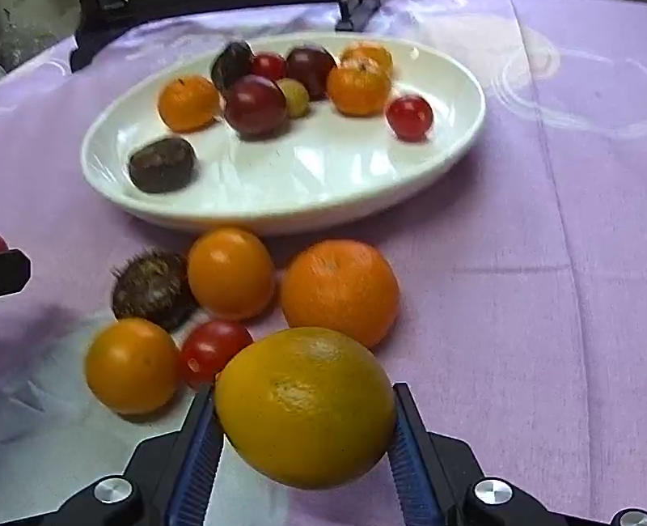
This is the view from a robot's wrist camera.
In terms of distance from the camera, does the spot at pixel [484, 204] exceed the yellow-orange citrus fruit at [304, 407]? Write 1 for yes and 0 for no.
1
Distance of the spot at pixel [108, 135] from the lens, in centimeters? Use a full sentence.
The distance between the lens and the spot at pixel [108, 135] is 31.3 cm.
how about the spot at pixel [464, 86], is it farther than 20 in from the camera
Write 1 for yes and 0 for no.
0
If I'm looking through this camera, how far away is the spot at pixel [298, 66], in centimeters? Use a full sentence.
The camera is separated from the spot at pixel [298, 66] by 33.6 cm.
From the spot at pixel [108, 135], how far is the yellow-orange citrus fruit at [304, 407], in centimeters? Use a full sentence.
A straight line from the spot at pixel [108, 135] to the yellow-orange citrus fruit at [304, 407] would be 28.6 cm long.
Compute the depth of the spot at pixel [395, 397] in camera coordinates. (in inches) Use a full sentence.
The estimated depth of the spot at pixel [395, 397] from the camera is 4.3 in.
